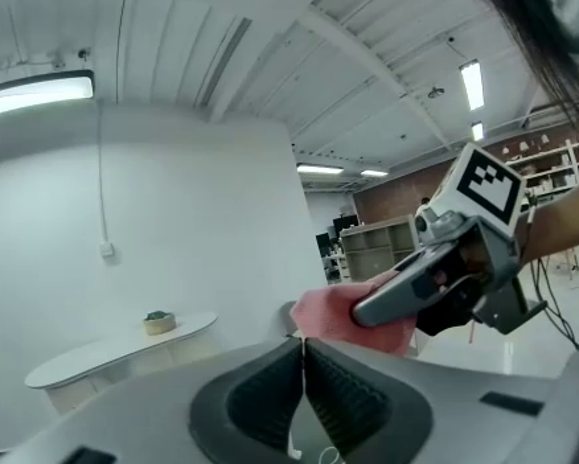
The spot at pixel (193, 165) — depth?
1.67 m or so.
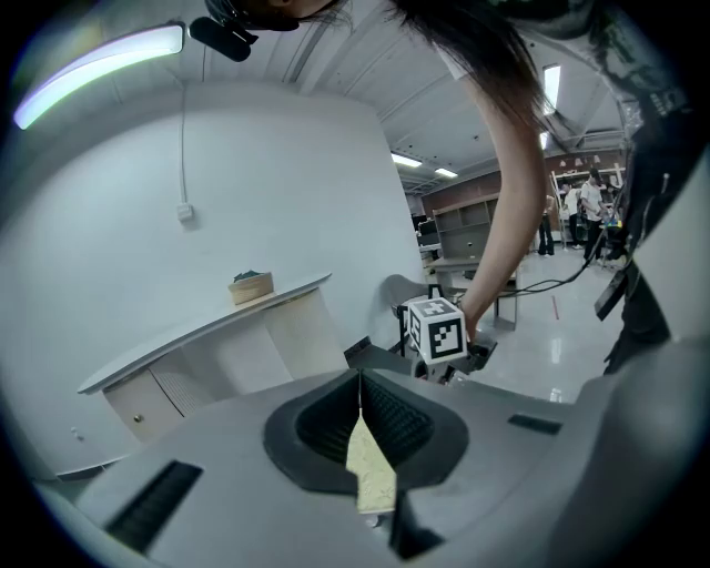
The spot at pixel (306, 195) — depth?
1.12 m or so.
